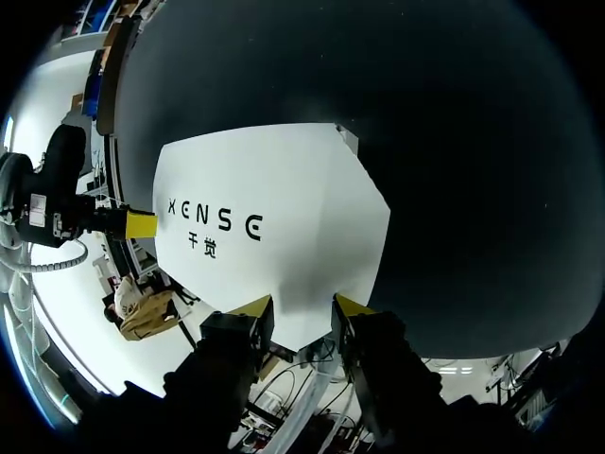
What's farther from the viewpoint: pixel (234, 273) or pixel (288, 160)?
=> Pixel (234, 273)
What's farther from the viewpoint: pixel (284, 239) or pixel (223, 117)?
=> Pixel (223, 117)
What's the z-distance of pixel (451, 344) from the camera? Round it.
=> Around 13 cm
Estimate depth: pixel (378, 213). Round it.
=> Around 11 cm
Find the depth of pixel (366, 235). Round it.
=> Around 12 cm
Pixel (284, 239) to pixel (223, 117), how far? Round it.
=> Around 14 cm
